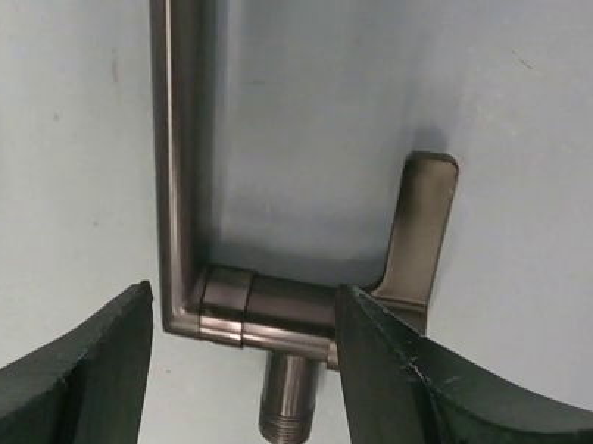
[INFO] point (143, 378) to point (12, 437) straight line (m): 0.071
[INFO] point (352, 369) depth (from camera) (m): 0.118
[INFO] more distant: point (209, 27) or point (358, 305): point (209, 27)
